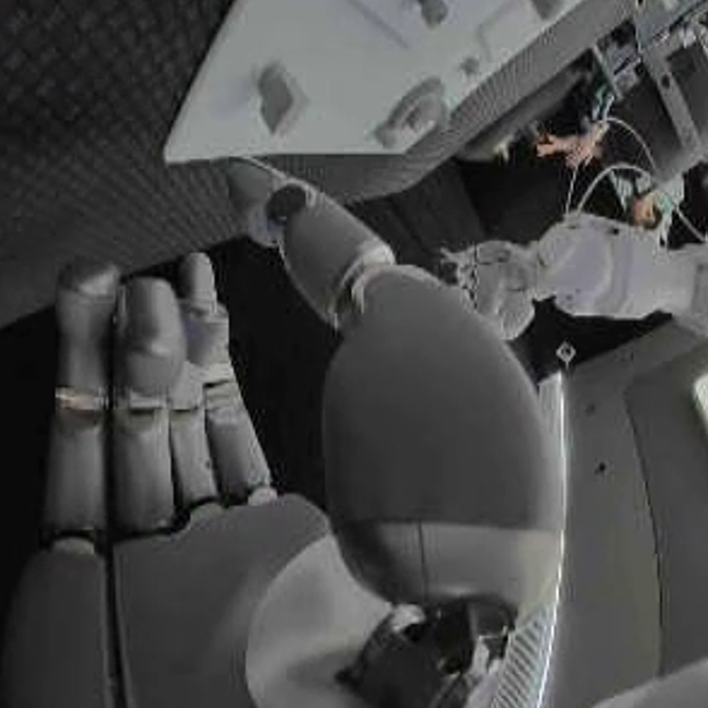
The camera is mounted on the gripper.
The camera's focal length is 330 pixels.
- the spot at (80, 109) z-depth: 3.0 inches
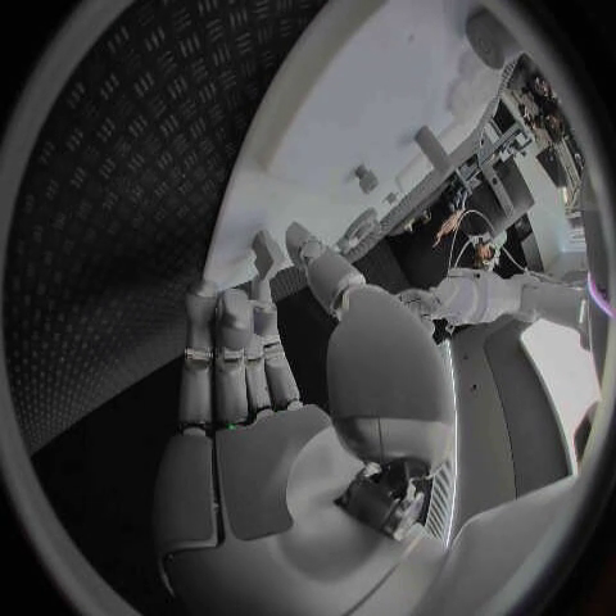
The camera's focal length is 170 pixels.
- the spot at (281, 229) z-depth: 5.4 inches
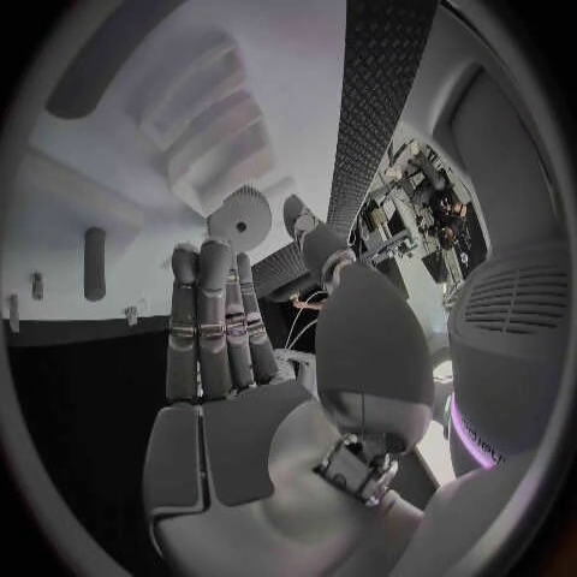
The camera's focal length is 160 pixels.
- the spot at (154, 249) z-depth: 5.3 inches
